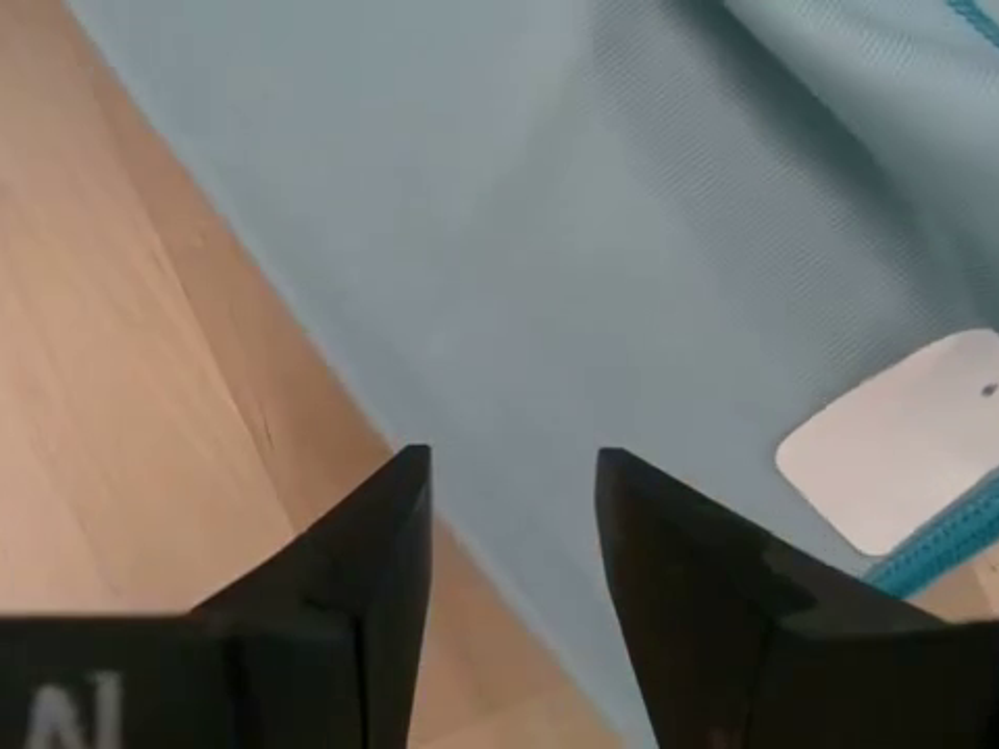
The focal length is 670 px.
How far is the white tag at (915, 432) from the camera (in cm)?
14.9
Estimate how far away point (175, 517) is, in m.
0.159
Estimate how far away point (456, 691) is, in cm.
15.7
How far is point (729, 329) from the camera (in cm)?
15.2
